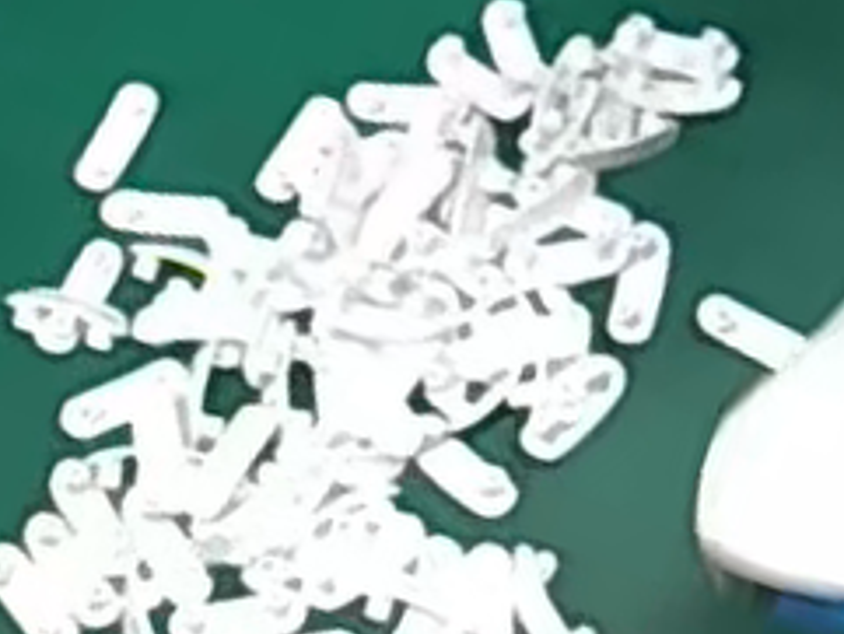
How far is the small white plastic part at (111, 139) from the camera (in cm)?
50.4
